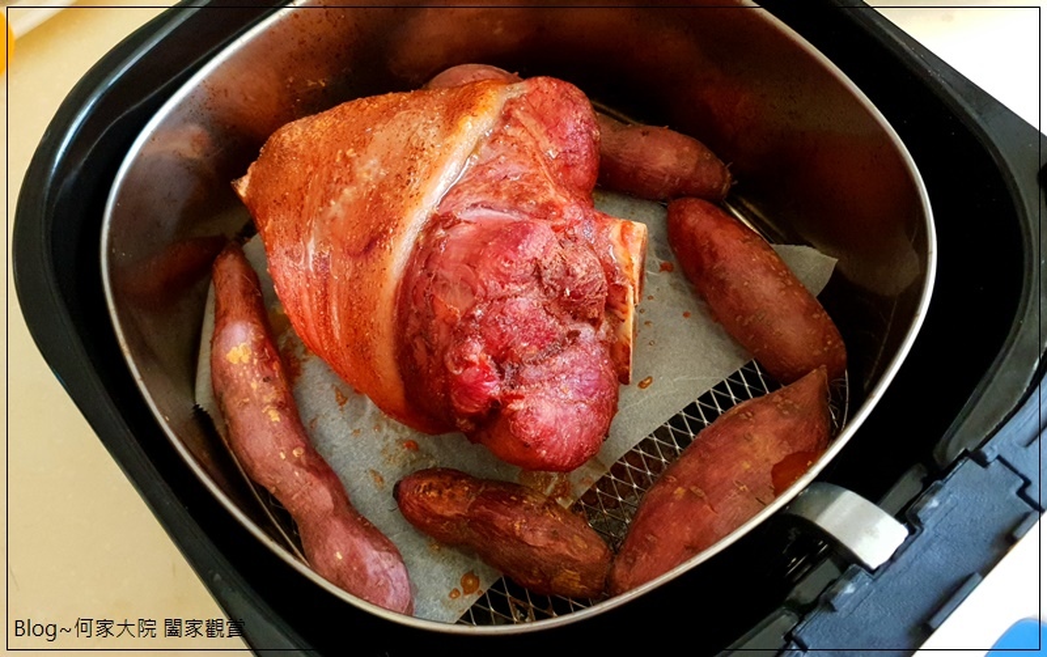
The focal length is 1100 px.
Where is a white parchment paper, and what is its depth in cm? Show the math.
Pixel: (401, 449)
Edge pixels: (223, 428), (830, 271)
Apparent size = sqrt((830 - 223)^2 + (428 - 271)^2) = 627 px
Actual size ≈ 19.6 cm
Distance from the camera = focal length * actual size / apparent size = 1100 * 19.6 / 627 = 34.4 cm
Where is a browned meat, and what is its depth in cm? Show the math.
Pixel: (460, 262)
Edge pixels: (310, 117), (613, 411)
Apparent size = sqrt((613 - 310)^2 + (411 - 117)^2) = 422 px
Actual size ≈ 11.6 cm
Distance from the camera = focal length * actual size / apparent size = 1100 * 11.6 / 422 = 30.2 cm
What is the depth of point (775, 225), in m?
0.38
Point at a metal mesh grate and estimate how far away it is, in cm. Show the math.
Pixel: (605, 492)
Edge pixels: (296, 555), (846, 382)
Apparent size = sqrt((846 - 296)^2 + (555 - 382)^2) = 577 px
Actual size ≈ 17.5 cm
Distance from the camera = focal length * actual size / apparent size = 1100 * 17.5 / 577 = 33.4 cm
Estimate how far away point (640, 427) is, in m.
0.34
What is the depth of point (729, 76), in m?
0.36
